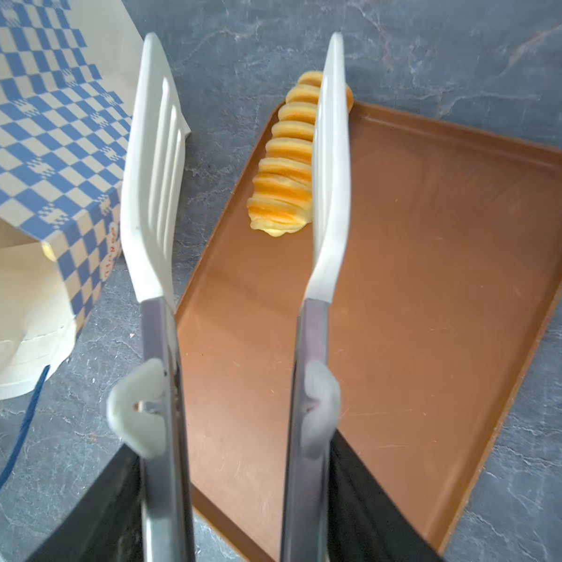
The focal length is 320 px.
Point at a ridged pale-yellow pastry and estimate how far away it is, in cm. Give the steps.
Location: (279, 205)
Endpoints: (277, 236), (288, 93)
Span in pixels = sqrt((288 - 277)^2 + (236 - 93)^2) = 143 px
Real span: about 12.9 cm
Depth = focal length * real span / span in pixels = 320 * 12.9 / 143 = 28.9 cm
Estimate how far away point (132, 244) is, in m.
0.094
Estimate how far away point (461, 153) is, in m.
0.268
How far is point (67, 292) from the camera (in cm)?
17.7
